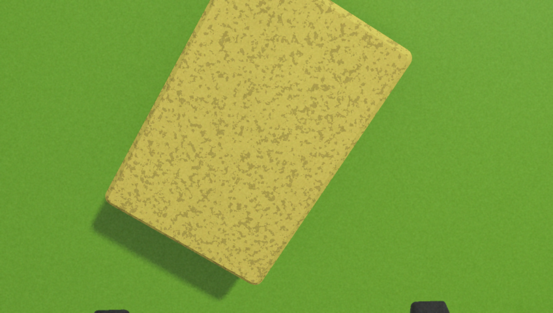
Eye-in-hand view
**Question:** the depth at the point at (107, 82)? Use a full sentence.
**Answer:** The range from the camera to the point at (107, 82) is 23.6 cm.

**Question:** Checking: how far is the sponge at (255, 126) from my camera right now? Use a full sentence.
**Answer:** The sponge at (255, 126) has a depth from the camera of 19.7 cm.

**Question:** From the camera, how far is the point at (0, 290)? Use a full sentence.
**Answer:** By my estimate, the point at (0, 290) is 27.0 cm from the camera.

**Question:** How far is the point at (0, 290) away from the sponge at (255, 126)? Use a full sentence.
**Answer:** Between the point at (0, 290) and the sponge at (255, 126), the distance is 17.0 cm.

